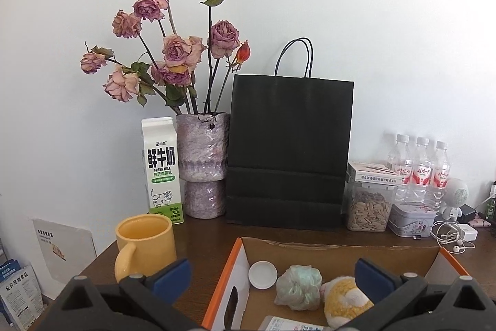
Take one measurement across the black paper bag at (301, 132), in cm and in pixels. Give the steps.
Physical size ~ 24.8 cm
Endpoints: (230, 127), (349, 136)
Apparent size = sqrt((349 - 230)**2 + (136 - 127)**2) = 119 px
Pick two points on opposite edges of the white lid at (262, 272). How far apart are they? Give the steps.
Physical size ~ 4.2 cm
Endpoints: (262, 260), (262, 289)
Apparent size = 289 - 260 = 29 px
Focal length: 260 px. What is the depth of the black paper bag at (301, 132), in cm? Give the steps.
Depth = focal length * physical size / apparent size = 260 * 24.8 / 119 = 54.2 cm
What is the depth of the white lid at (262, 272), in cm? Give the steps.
Depth = focal length * physical size / apparent size = 260 * 4.2 / 29 = 37.7 cm
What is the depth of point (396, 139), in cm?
58.6
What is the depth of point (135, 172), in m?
0.673
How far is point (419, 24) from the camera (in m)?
0.497
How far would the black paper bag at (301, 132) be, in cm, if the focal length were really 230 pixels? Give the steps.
Depth = focal length * physical size / apparent size = 230 * 24.8 / 119 = 47.9 cm
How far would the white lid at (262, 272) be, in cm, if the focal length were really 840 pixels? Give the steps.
Depth = focal length * physical size / apparent size = 840 * 4.2 / 29 = 121.7 cm
